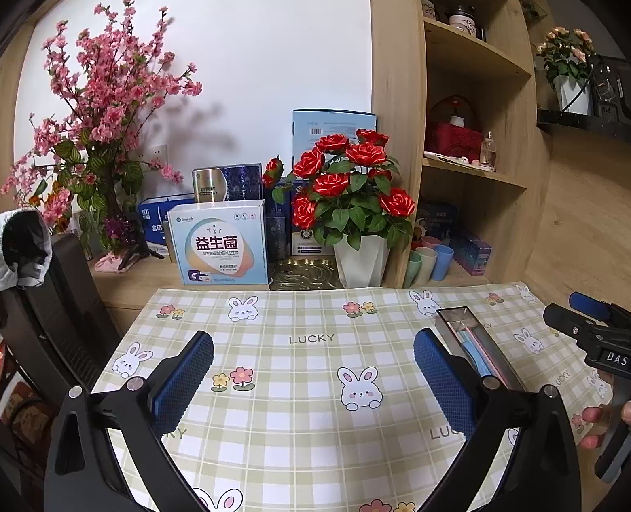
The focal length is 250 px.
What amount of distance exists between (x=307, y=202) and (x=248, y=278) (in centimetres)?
30.0

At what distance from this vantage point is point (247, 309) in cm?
57.0

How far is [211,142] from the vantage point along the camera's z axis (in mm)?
784

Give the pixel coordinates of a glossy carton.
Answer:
(219, 248)

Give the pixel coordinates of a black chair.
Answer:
(67, 310)

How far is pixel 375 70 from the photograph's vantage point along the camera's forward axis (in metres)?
0.676

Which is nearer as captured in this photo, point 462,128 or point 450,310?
point 450,310

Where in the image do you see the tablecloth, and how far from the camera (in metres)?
(298, 420), 0.323 metres

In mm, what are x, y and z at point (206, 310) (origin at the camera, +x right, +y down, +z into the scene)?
(-264, 132, 555)

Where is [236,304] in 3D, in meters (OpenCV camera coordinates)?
(-0.196, 0.119, 0.586)

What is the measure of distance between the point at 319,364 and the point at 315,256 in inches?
19.64

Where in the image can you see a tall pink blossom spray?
(108,108)

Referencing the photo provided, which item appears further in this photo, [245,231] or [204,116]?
[204,116]

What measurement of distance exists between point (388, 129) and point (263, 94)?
0.449 metres

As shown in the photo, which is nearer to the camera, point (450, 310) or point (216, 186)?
point (450, 310)

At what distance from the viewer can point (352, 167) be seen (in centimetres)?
46.3

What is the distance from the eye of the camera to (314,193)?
1.753 ft

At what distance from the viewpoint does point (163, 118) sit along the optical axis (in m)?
0.715

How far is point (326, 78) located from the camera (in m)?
0.714

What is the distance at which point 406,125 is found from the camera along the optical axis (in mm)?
526

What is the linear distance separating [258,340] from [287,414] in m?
0.182
